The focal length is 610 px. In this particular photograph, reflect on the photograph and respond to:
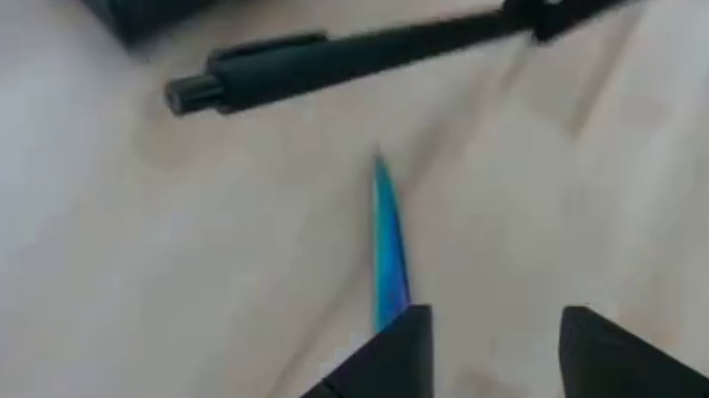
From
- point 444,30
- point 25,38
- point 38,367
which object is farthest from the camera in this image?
point 25,38

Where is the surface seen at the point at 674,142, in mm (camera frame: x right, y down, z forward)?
(167, -30, 298)

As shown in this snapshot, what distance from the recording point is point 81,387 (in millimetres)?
225

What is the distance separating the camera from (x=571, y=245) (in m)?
0.27

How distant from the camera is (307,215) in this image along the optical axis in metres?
0.26

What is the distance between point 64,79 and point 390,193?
0.14 metres

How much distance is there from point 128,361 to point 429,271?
119 mm

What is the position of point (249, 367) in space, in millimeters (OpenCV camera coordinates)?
(-39, 63, 233)

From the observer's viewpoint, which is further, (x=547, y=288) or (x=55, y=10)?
(x=55, y=10)

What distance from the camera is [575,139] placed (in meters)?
0.29

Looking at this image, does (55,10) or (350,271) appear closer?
(350,271)

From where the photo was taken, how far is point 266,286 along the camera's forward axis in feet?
0.81

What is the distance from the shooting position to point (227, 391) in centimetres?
22.8

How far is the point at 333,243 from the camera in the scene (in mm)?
257

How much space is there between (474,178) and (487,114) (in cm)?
3.7

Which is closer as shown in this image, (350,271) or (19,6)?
(350,271)

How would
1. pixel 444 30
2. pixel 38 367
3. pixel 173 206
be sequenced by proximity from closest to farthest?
pixel 444 30
pixel 38 367
pixel 173 206

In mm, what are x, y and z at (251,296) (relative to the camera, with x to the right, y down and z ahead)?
(-39, 38, 244)

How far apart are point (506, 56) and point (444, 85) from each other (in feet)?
0.13

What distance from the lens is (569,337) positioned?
93 millimetres

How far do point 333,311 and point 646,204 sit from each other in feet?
0.53

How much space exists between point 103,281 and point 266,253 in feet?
0.20

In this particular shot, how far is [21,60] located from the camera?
0.912ft
